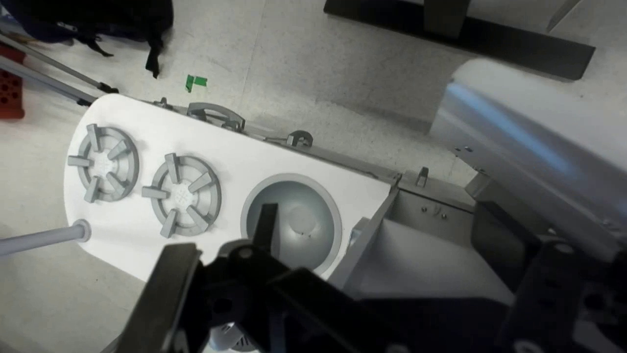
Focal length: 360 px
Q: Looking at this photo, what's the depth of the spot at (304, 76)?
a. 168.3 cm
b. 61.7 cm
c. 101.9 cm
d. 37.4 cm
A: c
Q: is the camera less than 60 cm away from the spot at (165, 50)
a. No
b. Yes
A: a
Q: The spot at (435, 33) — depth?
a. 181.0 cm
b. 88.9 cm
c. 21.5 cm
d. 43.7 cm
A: b
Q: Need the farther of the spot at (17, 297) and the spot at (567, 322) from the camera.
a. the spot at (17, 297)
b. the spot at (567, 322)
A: a
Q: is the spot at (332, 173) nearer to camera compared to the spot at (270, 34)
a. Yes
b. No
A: a
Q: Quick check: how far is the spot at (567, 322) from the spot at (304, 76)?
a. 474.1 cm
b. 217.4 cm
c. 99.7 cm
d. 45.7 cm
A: c
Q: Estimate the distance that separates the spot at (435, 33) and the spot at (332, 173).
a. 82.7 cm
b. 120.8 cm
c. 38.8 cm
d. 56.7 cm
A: d
